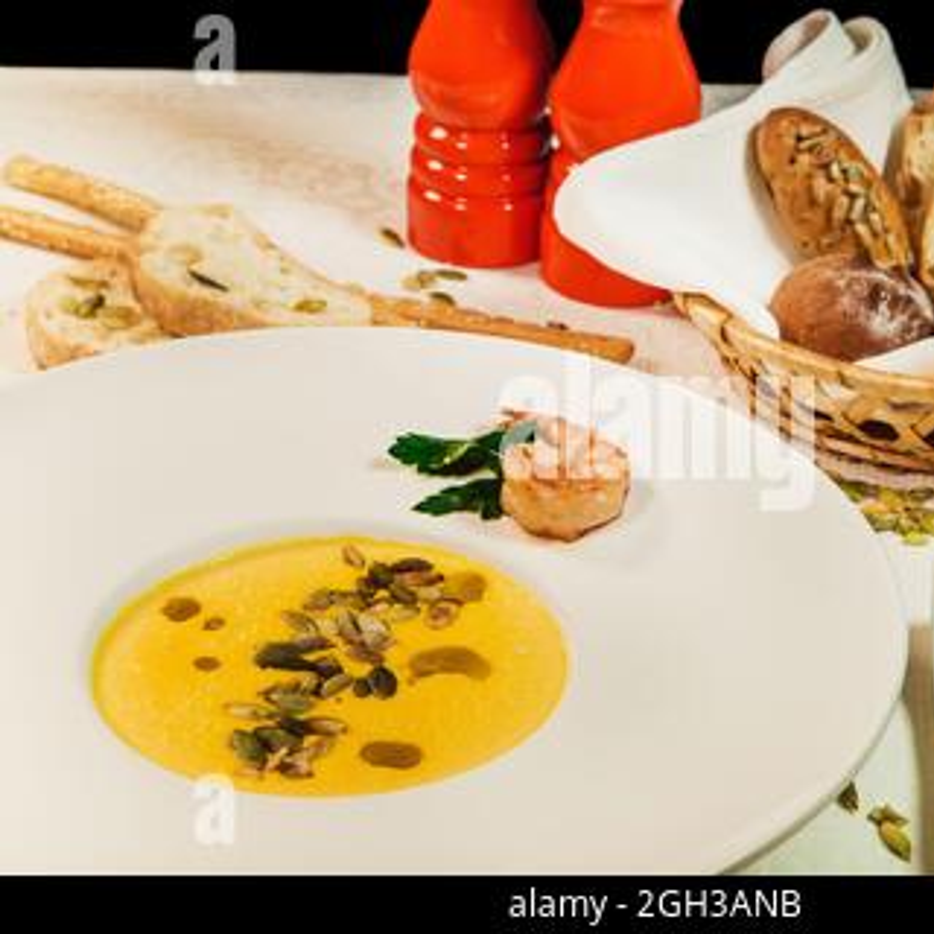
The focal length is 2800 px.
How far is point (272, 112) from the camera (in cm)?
141.7
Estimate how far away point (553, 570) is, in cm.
99.7
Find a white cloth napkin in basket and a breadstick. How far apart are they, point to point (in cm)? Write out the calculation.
White cloth napkin in basket: at (865, 94), depth ≈ 127.0 cm
Breadstick: at (497, 328), depth ≈ 117.3 cm
Difference in the image plane ≈ 19.6 cm
Depth difference = 127.0 − 117.3 = 9.7 cm
Distance = √(difference in the image plane² + depth difference²) = √(19.6² + 9.7²) = 21.9 cm
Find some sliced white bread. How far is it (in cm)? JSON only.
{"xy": [232, 278], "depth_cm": 116.6}
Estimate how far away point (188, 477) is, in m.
1.018
